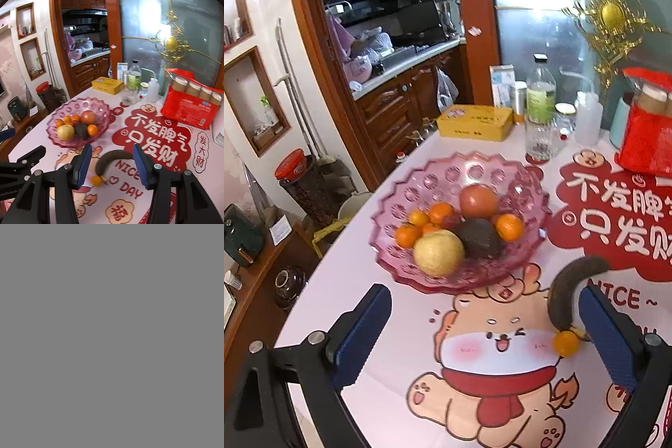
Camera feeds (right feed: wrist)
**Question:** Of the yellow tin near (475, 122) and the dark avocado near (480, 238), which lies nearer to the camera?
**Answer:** dark avocado

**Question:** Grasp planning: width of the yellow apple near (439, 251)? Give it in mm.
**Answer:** 65

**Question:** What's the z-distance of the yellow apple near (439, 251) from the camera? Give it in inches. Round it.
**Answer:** 12

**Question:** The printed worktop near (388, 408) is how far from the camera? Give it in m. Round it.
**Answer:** 0.24

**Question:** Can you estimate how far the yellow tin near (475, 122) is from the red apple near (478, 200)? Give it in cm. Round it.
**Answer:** 28

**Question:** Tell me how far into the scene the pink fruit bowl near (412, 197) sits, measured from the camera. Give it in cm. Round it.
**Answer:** 42

